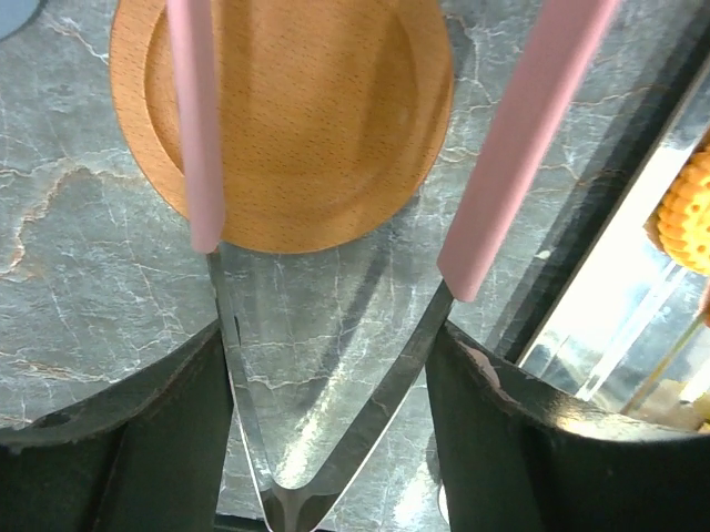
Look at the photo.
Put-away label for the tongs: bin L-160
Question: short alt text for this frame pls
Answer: Pink-handled tongs over a tabletop

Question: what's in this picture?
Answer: A gripper with black jaws is at a pair of metal tongs with pink handles, above a grey stone-look surface with a round brown plate and a clear container holding a yellow ridged item.

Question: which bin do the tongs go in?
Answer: The tongs go in bin L-160.

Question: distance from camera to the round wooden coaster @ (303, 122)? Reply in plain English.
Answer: Along the camera's viewing axis, the round wooden coaster @ (303, 122) is 13.0 cm out.

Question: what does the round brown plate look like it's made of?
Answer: It looks like wood.

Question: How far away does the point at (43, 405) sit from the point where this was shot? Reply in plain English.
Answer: In this image, the depth of the point at (43, 405) is roughly 17.4 cm.

